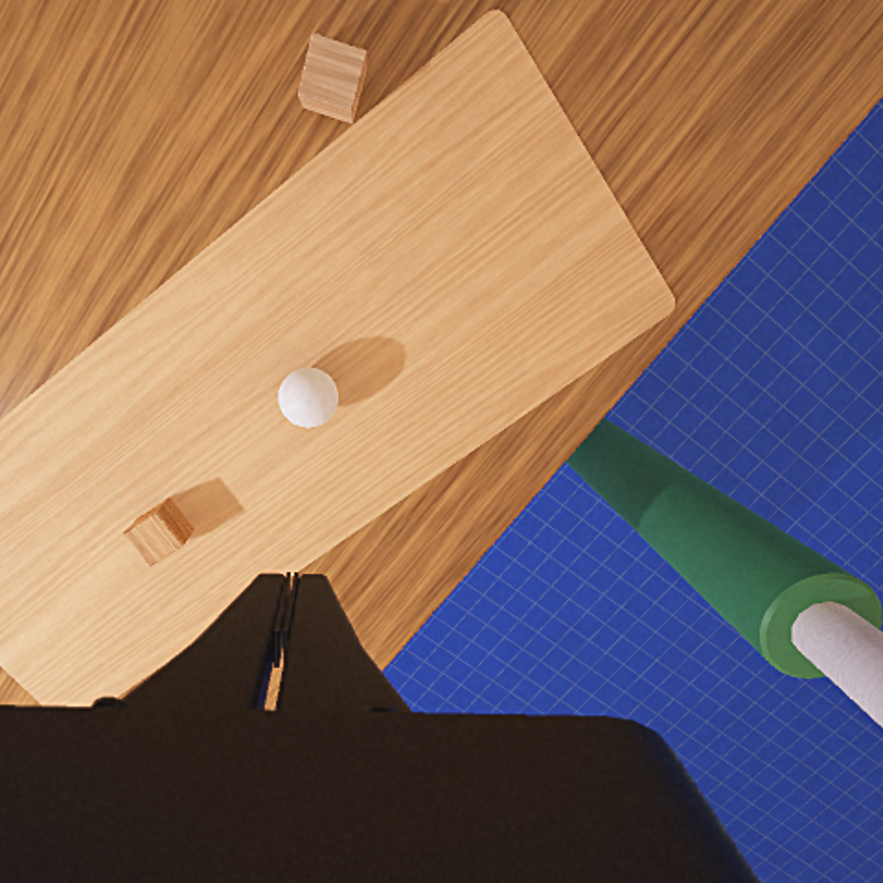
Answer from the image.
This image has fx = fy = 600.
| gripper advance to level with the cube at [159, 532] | 10.3in |
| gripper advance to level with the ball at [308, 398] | 9.8in |
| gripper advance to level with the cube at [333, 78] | 10.1in |
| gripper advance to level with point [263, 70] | 11.4in |
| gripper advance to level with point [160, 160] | 11.5in |
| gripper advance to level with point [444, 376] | 11.3in |
